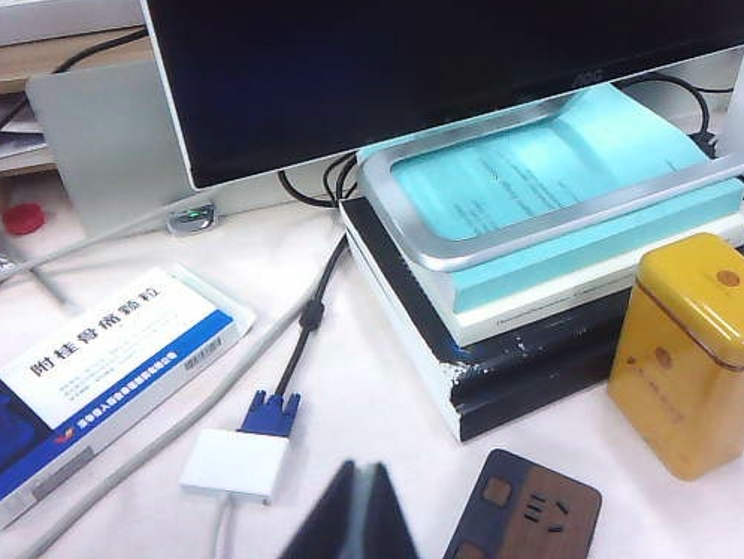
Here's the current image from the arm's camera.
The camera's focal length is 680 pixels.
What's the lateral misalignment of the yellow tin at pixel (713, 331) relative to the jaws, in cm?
Probably 15.8 cm right.
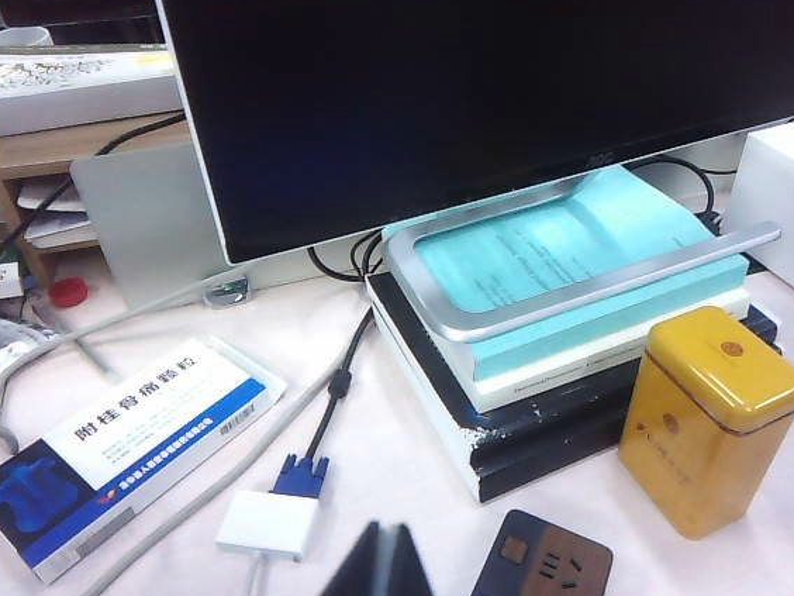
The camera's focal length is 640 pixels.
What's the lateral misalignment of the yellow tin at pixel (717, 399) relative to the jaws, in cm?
Probably 15.8 cm right.
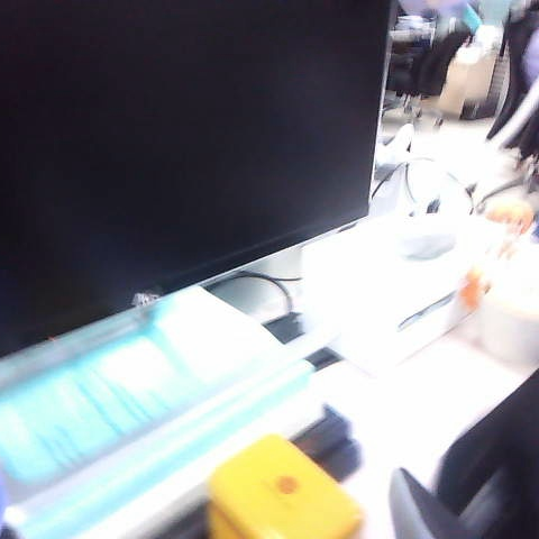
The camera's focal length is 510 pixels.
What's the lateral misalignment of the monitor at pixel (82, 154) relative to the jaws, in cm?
Probably 8.9 cm left.
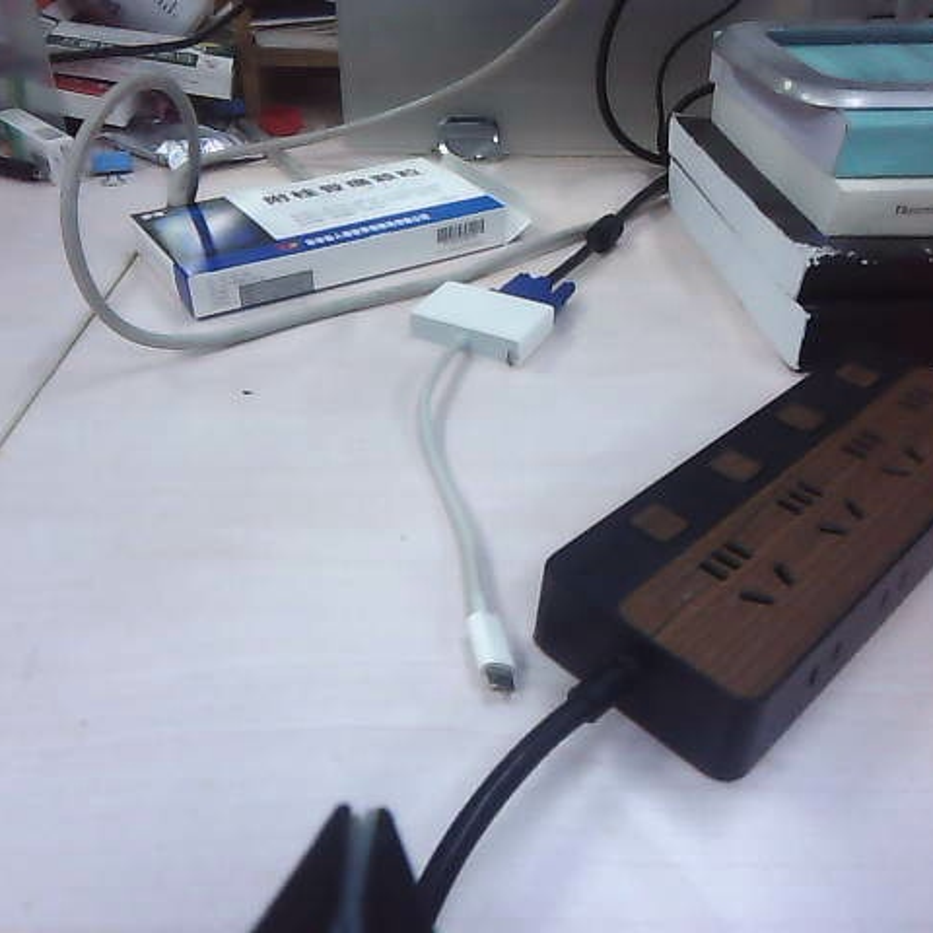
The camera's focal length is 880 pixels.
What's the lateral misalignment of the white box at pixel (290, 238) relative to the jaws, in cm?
Probably 7.7 cm left.
